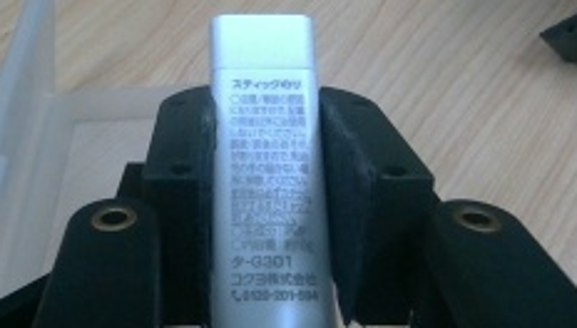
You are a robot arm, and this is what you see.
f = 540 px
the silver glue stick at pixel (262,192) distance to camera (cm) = 9.3
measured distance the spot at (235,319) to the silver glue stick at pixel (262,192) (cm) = 2.1
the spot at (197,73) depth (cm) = 25.4
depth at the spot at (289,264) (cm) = 9.0
